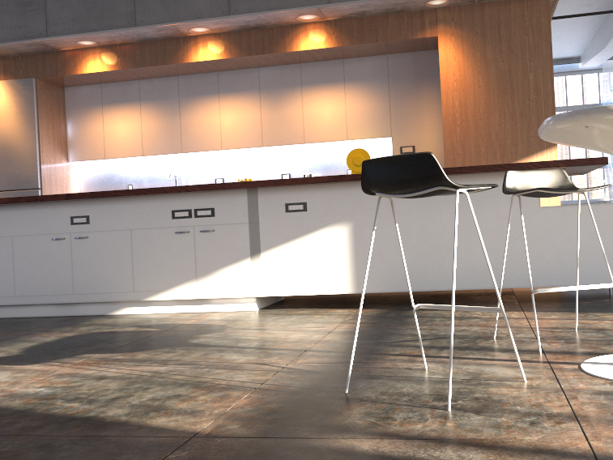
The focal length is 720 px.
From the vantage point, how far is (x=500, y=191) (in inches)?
194

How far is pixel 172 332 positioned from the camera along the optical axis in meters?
4.44

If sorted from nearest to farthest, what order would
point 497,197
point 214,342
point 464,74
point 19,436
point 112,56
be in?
point 19,436 → point 214,342 → point 497,197 → point 464,74 → point 112,56

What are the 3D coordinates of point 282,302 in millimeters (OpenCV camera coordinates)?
(-198, 594, 5893)

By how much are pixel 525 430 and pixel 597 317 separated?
7.56 ft

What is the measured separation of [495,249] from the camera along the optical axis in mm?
4933

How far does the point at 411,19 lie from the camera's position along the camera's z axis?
7.14 m

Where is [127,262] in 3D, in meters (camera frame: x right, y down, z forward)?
(-1.38, 0.25, 5.58)

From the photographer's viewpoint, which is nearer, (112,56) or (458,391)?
(458,391)

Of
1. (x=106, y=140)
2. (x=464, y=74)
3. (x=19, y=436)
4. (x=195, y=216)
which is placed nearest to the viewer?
(x=19, y=436)

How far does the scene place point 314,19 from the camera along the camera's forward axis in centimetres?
728

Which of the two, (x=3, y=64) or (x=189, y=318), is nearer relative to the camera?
(x=189, y=318)

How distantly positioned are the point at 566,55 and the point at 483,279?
11.6 metres

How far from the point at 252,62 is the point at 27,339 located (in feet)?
14.2

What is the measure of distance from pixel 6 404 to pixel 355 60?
5940 mm

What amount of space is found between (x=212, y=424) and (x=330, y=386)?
58 centimetres

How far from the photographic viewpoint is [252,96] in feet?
26.6

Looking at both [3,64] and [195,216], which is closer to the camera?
[195,216]

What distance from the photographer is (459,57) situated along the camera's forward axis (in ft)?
23.0

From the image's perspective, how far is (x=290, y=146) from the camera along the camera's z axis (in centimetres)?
825

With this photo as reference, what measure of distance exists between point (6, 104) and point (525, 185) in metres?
6.54

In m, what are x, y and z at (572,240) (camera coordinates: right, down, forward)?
(1.81, 0.07, 4.81)

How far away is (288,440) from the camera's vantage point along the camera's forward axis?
6.63 ft
